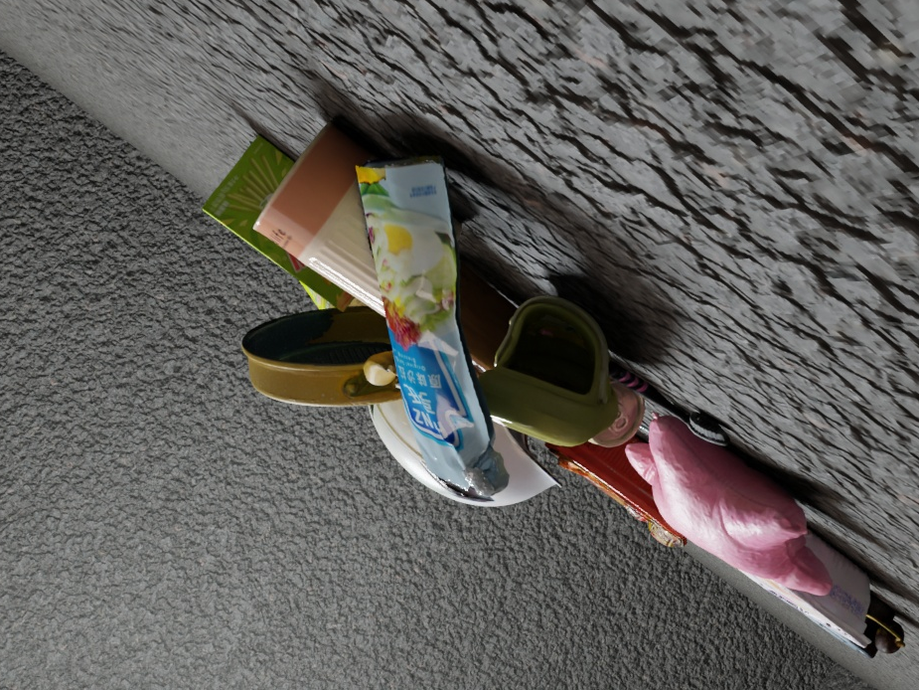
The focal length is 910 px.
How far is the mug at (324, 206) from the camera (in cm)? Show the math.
Edge pixels: (254, 222), (381, 310)
Actual span ≈ 10.0 cm
Apparent span = √((381 − 254)² + (310 − 222)²) = 155 px
Distance from the camera = focal length × actual span / apparent span = 910 × 10.0 / 155 = 58.7 cm
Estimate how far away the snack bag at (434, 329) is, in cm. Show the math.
Edge pixels: (399, 160), (468, 495)
Actual span ≈ 19.0 cm
Apparent span = √((468 − 399)² + (495 − 160)²) = 342 px
Distance from the camera = focal length × actual span / apparent span = 910 × 19.0 / 342 = 50.6 cm
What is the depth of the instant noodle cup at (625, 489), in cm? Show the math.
Edge pixels: (548, 444), (680, 546)
Actual span ≈ 19.4 cm
Apparent span = √((680 − 548)² + (546 − 444)²) = 167 px
Distance from the camera = focal length × actual span / apparent span = 910 × 19.4 / 167 = 105.7 cm
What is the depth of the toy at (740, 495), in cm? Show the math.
Edge pixels: (626, 446), (831, 588)
Actual span ≈ 19.2 cm
Apparent span = √((831 − 626)² + (588 − 446)²) = 249 px
Distance from the camera = focal length × actual span / apparent span = 910 × 19.2 / 249 = 70.2 cm
